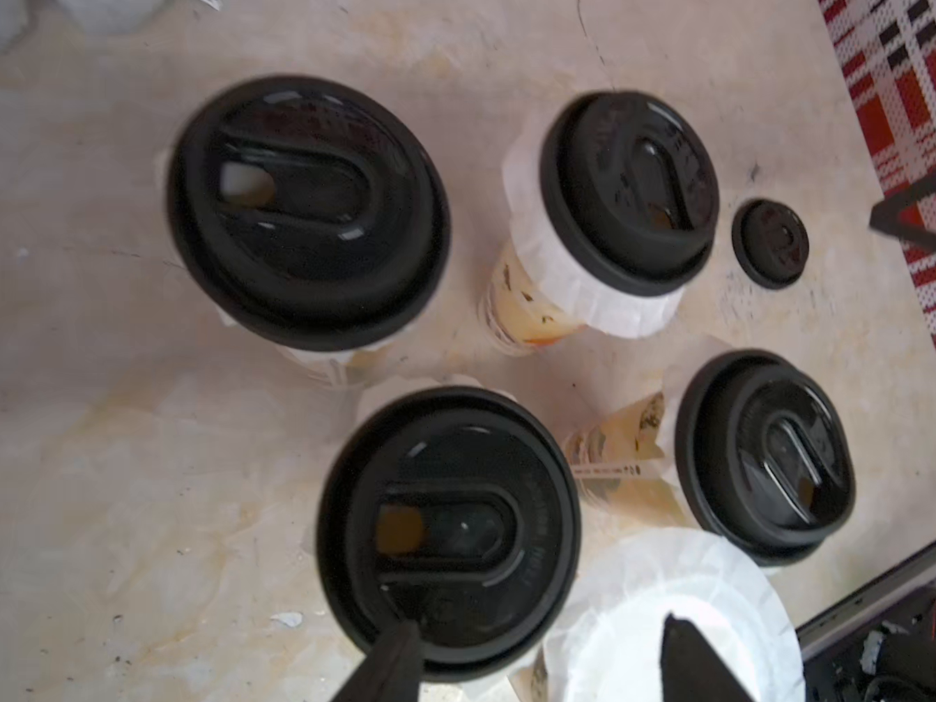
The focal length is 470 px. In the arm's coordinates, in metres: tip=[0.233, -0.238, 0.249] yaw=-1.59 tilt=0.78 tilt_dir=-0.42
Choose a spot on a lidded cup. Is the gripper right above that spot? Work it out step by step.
Lidded cup: at (449, 531)
Where the gripper would land: (475, 597)
Gap right in the image ≈ -0.008 m
Gap up in the image ≈ 0.018 m
Image right, in the arm's axes = (cos(yaw), sin(yaw)) = (cos(-1.59), sin(-1.59)) = (-0.019, -1.000)
Image up, in the arm's axes = (-sin(yaw), cos(yaw)) = (1.000, -0.019)
Move = gap right × image right + gap up × image up = -0.008 × (-0.019, -1.000) + 0.018 × (1.000, -0.019) = (0.018, 0.008) m
Goal = tip + move = (0.233, -0.238) + (0.018, 0.008) = (0.251, -0.230) m
Length of the move = √(0.018² + 0.008²) = 0.01970 m
Lined up (within 0.02 m)? 0.01970 < 0.02, so yes
